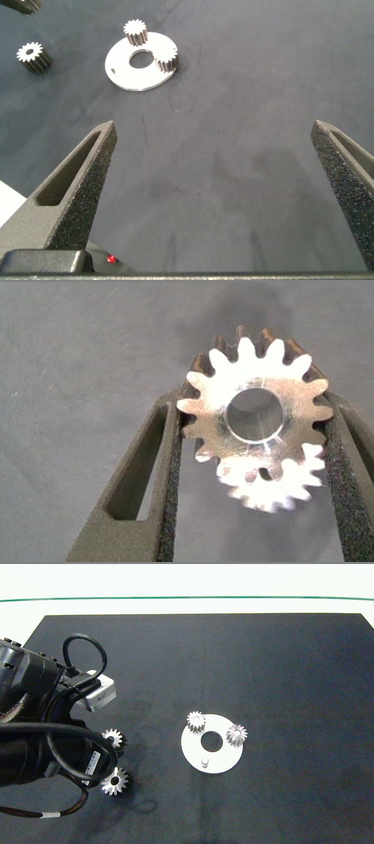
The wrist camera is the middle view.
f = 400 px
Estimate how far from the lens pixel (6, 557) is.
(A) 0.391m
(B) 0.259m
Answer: B
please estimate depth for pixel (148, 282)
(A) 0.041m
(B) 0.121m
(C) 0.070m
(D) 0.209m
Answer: D
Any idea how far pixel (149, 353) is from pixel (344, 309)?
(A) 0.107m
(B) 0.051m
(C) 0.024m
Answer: A
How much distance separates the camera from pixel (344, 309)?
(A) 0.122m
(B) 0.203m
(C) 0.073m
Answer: B
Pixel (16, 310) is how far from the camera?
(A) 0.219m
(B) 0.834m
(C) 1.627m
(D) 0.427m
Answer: A
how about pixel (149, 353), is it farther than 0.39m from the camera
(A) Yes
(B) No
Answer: B
